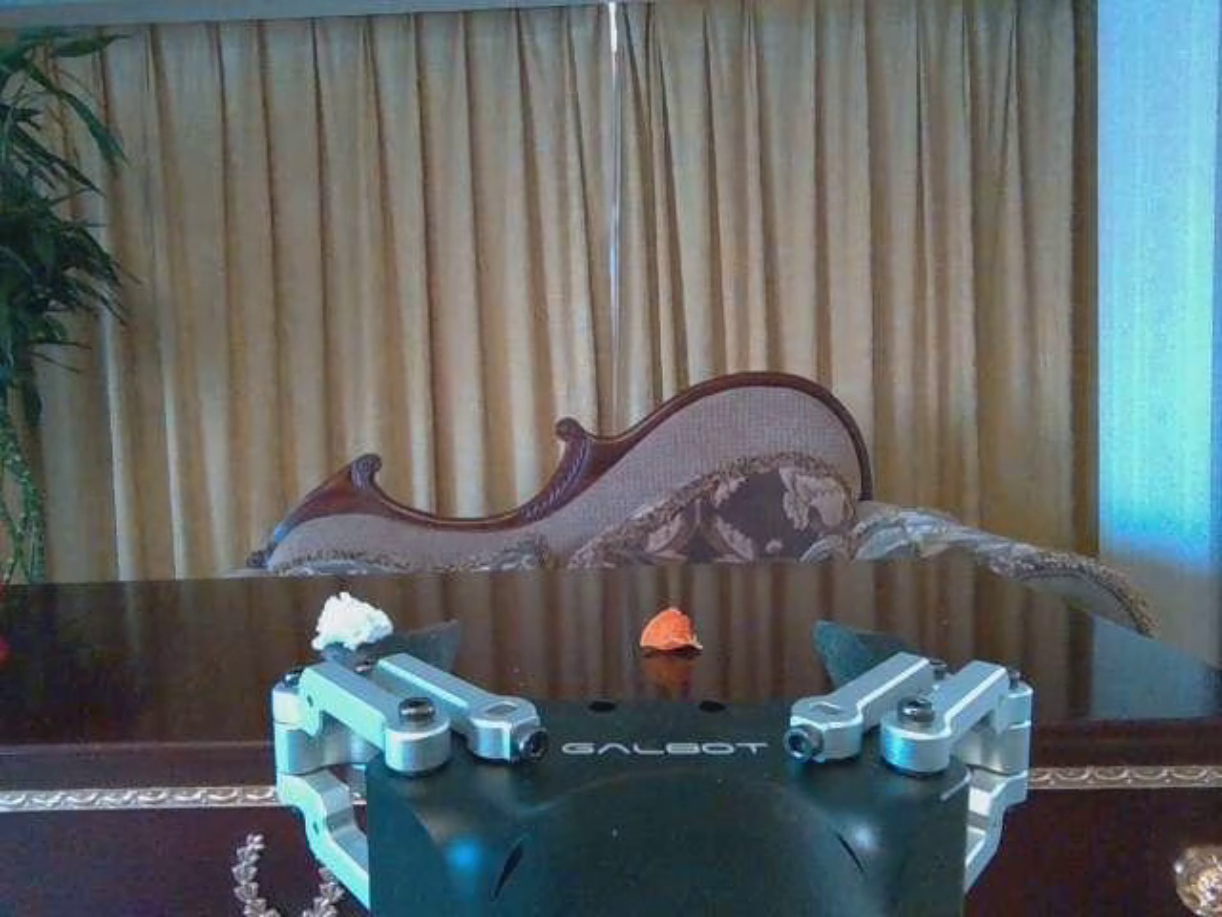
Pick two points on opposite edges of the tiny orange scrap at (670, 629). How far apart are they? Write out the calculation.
Actual size ≈ 3.6 cm
Edge pixels: (644, 629), (692, 629)
Size in the image = 692 - 644 = 48 px
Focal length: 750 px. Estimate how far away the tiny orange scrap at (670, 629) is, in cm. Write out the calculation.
Depth = focal length * actual size / size in the image = 750 * 3.6 / 48 = 56.2 cm
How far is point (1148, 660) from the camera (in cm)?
51.5
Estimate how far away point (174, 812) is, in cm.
44.5
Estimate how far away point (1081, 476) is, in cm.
252.8
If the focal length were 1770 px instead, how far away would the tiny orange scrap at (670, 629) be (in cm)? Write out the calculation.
Depth = focal length * actual size / size in the image = 1770 * 3.6 / 48 = 132.8 cm
